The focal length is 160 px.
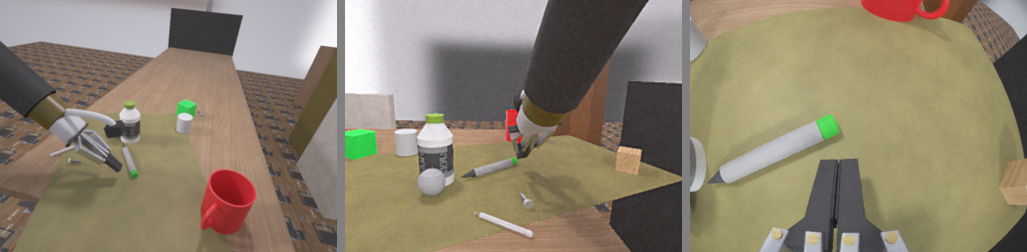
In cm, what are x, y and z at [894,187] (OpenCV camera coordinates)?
(3.0, 5.1, 12.3)

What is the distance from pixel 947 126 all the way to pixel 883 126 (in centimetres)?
7.2

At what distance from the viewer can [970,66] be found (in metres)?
0.18

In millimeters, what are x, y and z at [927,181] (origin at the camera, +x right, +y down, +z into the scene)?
(62, 50, 127)

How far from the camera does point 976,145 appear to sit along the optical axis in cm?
14.6

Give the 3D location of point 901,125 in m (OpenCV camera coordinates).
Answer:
(0.039, -0.001, 0.139)

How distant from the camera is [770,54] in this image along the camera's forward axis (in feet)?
0.47

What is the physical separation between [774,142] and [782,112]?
0.113 ft

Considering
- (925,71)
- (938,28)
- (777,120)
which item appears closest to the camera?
(777,120)

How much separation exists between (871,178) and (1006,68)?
21.39 inches

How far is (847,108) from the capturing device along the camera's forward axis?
5.38 inches

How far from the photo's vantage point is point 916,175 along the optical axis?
5.04 inches

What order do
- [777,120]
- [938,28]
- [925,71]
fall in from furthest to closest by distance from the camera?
1. [938,28]
2. [925,71]
3. [777,120]

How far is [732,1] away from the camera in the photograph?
0.574ft

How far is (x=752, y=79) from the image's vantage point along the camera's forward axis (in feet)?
0.43

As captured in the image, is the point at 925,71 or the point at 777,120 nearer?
the point at 777,120

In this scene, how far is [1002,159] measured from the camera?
0.15m

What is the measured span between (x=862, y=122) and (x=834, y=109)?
0.089 ft

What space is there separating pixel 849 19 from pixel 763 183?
0.21 meters

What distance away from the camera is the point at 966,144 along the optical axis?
144mm

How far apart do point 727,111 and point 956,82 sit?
10.25 inches

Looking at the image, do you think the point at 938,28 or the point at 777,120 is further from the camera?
the point at 938,28
